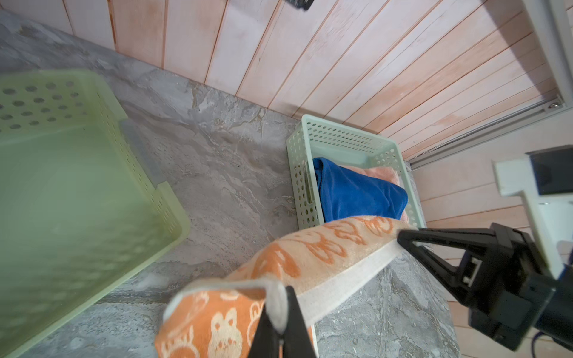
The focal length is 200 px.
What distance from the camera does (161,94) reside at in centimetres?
33.9

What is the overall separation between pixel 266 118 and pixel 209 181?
0.630ft

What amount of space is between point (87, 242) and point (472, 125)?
0.913m

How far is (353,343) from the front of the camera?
388 mm

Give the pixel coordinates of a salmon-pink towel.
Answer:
(378,171)

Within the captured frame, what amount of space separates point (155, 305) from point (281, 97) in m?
0.407

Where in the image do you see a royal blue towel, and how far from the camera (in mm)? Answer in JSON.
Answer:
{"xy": [357, 191], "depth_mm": 439}

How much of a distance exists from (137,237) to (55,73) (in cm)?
18.6

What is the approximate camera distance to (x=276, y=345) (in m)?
0.063

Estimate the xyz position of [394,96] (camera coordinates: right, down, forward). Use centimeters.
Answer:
(27.1, -19.4, 47.6)

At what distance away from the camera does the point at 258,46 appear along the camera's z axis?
34.0cm

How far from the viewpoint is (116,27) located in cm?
29.5

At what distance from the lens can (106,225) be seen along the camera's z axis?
25.0cm

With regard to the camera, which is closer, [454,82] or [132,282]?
[132,282]

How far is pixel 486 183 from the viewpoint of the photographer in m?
0.608

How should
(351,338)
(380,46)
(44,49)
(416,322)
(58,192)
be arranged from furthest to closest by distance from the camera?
(416,322)
(351,338)
(380,46)
(44,49)
(58,192)

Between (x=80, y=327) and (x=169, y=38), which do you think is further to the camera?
(x=169, y=38)

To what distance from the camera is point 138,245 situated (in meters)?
0.259

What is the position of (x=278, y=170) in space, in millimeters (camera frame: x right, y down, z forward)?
(-5, -27, 420)
